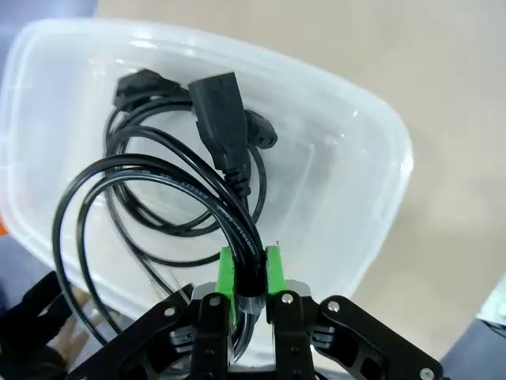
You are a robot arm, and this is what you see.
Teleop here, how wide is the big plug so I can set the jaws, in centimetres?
Approx. 2.0cm.
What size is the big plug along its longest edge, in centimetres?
Approx. 5.9cm.
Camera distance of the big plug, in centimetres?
Approx. 12.3cm.
